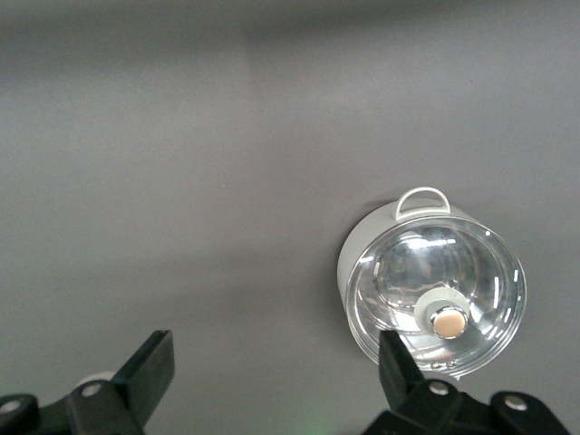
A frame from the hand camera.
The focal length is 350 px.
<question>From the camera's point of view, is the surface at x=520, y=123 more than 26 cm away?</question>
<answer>Yes</answer>
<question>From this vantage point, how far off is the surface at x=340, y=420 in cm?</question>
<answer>66.9</answer>
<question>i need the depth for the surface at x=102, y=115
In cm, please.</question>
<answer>56.5</answer>
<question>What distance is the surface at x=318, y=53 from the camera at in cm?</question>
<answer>53.1</answer>
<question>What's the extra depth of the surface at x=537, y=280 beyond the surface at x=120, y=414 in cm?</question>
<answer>49.9</answer>
